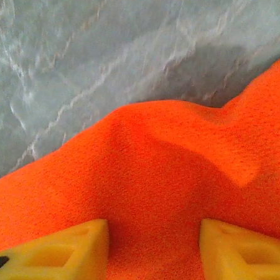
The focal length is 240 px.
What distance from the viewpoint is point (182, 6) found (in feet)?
0.26

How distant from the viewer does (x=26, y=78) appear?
100mm

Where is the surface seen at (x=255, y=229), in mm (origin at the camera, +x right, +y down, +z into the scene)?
(40, 31, 82)

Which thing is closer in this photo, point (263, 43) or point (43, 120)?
point (263, 43)

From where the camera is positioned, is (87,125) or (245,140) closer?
(245,140)

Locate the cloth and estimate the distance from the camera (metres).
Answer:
[170,165], 0.086 metres

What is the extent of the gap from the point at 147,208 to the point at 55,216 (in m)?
0.04

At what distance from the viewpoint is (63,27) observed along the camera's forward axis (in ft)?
0.30

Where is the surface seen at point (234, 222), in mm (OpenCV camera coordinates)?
(34, 29, 84)

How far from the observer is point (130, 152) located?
0.09 m

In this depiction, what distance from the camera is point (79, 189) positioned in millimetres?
93

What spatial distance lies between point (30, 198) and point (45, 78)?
4.9 cm

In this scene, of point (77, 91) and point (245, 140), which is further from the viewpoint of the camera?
point (77, 91)

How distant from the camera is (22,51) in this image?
9.8 centimetres

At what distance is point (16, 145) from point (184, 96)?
7.6 cm

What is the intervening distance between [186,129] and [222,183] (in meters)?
0.02

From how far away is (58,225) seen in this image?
0.323ft

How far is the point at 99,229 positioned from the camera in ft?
0.27
